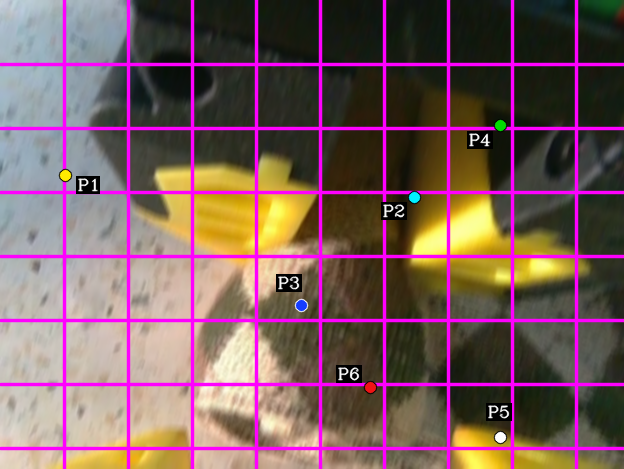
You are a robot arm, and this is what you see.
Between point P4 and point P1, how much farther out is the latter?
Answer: 0.075 metres.
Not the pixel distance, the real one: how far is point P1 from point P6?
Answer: 0.098 metres.
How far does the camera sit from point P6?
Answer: 0.085 metres.
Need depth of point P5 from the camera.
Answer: 0.084 metres.
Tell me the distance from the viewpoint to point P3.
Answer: 0.085 metres.
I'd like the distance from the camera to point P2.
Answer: 0.091 metres.
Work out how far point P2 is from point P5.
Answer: 0.040 metres.
